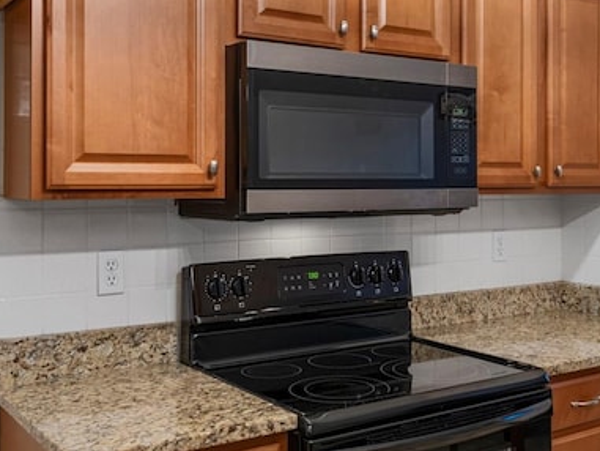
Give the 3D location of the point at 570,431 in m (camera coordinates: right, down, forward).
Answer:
(0.75, 0.57, 2.20)

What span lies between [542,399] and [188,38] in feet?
4.14

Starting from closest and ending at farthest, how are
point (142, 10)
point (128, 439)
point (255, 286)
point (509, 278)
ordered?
1. point (128, 439)
2. point (142, 10)
3. point (255, 286)
4. point (509, 278)

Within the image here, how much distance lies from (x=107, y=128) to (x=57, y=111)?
0.11 meters

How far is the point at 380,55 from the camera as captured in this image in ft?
6.91

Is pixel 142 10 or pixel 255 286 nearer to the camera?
pixel 142 10

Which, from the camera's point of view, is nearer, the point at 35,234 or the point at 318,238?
the point at 35,234

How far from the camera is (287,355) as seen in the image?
227 centimetres

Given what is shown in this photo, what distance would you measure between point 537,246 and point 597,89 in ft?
2.07

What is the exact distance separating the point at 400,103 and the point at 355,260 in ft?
1.76

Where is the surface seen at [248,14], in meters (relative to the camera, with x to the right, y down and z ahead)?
(-0.13, -0.52, 1.95)

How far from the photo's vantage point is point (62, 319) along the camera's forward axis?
6.75 feet

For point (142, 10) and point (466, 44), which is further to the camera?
point (466, 44)

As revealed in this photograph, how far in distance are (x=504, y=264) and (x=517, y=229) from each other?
139mm

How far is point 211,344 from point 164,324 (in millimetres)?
141

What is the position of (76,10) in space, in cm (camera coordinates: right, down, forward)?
(-49, -47, 176)

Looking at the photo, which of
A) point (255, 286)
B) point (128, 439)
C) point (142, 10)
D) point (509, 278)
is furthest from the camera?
point (509, 278)

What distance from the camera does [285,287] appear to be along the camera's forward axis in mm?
2271

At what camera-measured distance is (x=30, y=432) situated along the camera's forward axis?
167cm

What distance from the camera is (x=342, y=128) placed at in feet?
6.71

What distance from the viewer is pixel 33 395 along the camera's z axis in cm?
189

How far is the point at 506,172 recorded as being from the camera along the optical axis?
7.97ft

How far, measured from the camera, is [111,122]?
1.81 m
